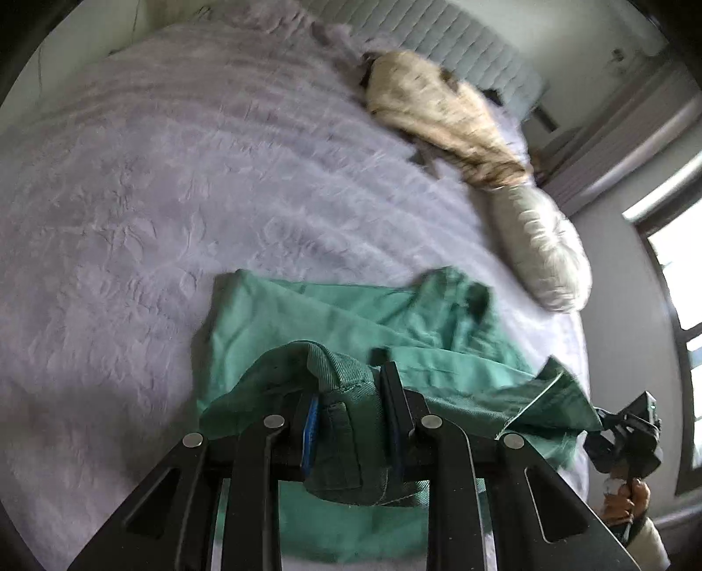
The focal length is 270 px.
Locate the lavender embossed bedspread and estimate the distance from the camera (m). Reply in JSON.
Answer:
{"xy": [175, 197], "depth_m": 0.243}

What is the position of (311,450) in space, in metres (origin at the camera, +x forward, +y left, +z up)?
(0.071, 0.012, -0.045)

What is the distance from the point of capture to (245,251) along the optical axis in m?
0.264

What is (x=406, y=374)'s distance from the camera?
0.277m

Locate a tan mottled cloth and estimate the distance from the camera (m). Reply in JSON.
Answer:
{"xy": [438, 114], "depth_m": 0.516}

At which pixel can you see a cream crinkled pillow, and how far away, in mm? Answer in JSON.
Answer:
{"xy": [544, 250], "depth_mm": 469}

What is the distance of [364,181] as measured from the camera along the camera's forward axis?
400 mm

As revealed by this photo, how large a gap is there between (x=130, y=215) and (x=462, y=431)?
32.9cm

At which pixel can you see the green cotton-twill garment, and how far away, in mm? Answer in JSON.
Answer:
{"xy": [351, 316], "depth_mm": 273}

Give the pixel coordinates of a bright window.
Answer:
[676, 281]

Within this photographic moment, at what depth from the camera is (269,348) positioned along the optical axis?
229mm

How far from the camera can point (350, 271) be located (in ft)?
1.008

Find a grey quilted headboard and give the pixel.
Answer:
(461, 39)

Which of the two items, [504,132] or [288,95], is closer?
[288,95]

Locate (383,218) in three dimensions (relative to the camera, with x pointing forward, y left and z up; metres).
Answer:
(0.377, -0.048, 0.115)

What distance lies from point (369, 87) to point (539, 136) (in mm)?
1570

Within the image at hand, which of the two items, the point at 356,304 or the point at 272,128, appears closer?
the point at 356,304

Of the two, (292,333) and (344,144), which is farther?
(344,144)

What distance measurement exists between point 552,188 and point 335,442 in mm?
1776

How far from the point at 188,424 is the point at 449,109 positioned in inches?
30.20

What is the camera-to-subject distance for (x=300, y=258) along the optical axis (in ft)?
0.949

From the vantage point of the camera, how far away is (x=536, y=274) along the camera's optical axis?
0.492 m

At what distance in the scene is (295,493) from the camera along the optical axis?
0.619 feet
